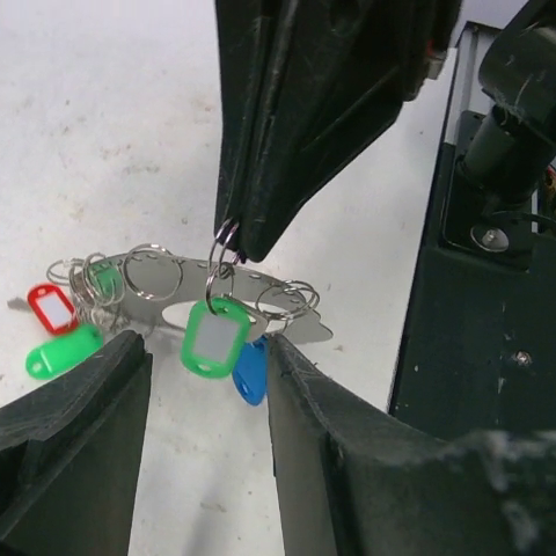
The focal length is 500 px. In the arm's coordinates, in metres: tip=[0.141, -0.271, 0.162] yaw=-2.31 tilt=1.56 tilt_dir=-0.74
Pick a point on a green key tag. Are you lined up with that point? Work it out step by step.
Green key tag: pixel (214, 338)
Going straight down, the gripper lands at: (181, 491)
Offset right in the picture ≈ 0.005 m
Offset up in the picture ≈ 0.017 m
Picture right, in the arm's axes = (cos(yaw), sin(yaw)) = (cos(-2.31), sin(-2.31)) = (-0.674, -0.739)
Picture up, in the arm's axes = (-sin(yaw), cos(yaw)) = (0.739, -0.674)
Move = offset right · picture right + offset up · picture up = 0.005 · (-0.674, -0.739) + 0.017 · (0.739, -0.674) = (0.009, -0.015) m
New position = tip + move = (0.141, -0.271) + (0.009, -0.015) = (0.150, -0.286) m
Distance to move = √(0.009² + (-0.015)²) = 0.017 m
Lined up (within 0.02 m)? 0.017 < 0.02, so yes
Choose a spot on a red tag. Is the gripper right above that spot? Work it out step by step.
Red tag: pixel (51, 306)
Going straight down, the gripper lands at: (181, 491)
Offset right in the picture ≈ -0.094 m
Offset up in the picture ≈ 0.113 m
Picture right, in the arm's axes = (cos(yaw), sin(yaw)) = (cos(-2.31), sin(-2.31)) = (-0.674, -0.739)
Picture up, in the arm's axes = (-sin(yaw), cos(yaw)) = (0.739, -0.674)
Move = offset right · picture right + offset up · picture up = -0.094 · (-0.674, -0.739) + 0.113 · (0.739, -0.674) = (0.147, -0.007) m
New position = tip + move = (0.141, -0.271) + (0.147, -0.007) = (0.288, -0.278) m
Distance to move = √(0.147² + (-0.007)²) = 0.147 m
Lined up (within 0.02 m)? 0.147 ≥ 0.02, so no
